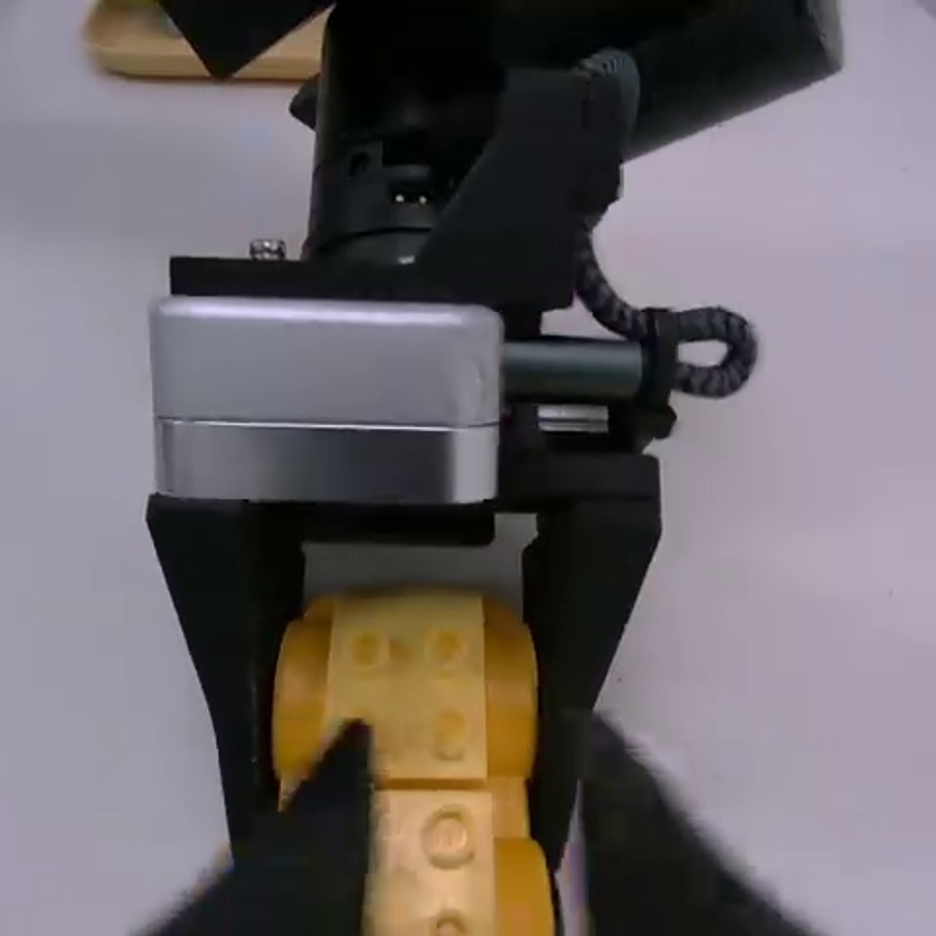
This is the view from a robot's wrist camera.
hand lateral shift for the yellow car at (408, 685) (metres; use signs: + is right) = -0.013
remaining gripper advance to the yellow car at (408, 685) (metres) = 0.048
